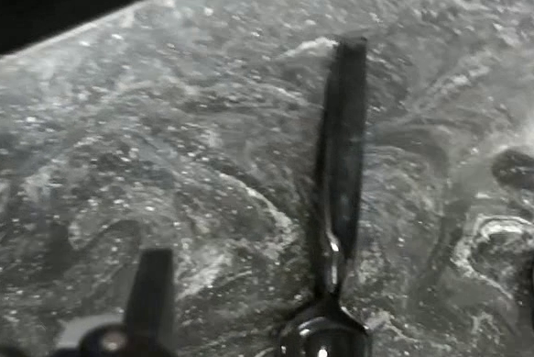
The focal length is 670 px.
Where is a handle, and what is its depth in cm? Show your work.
Position in the image: (345, 99)
Endpoints: (331, 295), (348, 38)
Span in pixels = sqrt((348 - 331)**2 + (295 - 38)**2) = 258 px
Real span ~ 14.5 cm
Depth = focal length * real span / span in pixels = 670 * 14.5 / 258 = 37.7 cm
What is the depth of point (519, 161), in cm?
38.5
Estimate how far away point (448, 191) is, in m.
0.386
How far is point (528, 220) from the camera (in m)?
0.396
